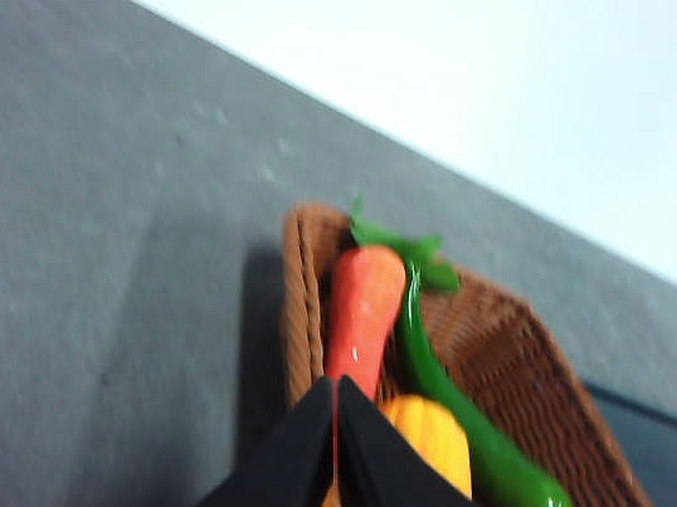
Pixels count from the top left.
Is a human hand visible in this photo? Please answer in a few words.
No, none is visible.
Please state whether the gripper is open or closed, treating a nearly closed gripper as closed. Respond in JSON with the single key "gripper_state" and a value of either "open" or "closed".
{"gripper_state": "closed"}
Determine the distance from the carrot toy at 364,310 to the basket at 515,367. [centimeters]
13.7
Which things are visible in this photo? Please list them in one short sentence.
The photo shows a brown basket holding a reddish-orange carrot-like item with a green top, a long green item and a yellow-orange item, together with a dark gripper and a grey surface.
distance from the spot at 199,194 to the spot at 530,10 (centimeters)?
50.9
